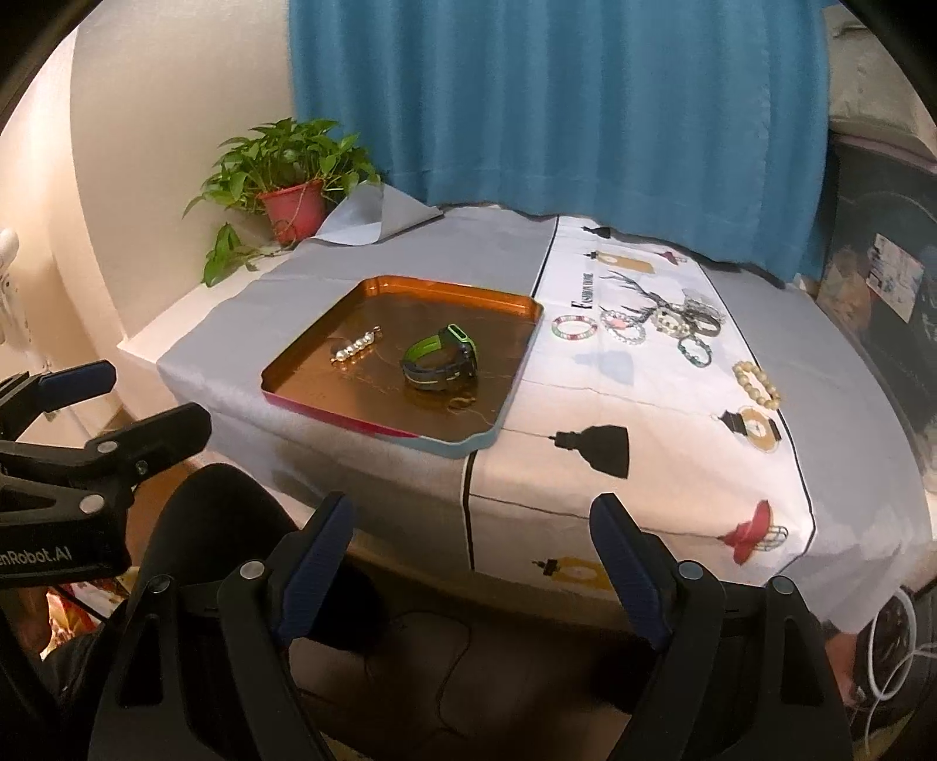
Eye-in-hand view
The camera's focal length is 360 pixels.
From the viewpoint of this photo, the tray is 33 cm away.
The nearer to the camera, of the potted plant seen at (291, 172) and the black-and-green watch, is the black-and-green watch.
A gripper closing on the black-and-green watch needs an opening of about 7 cm.
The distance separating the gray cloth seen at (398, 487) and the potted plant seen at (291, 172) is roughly 70 cm.
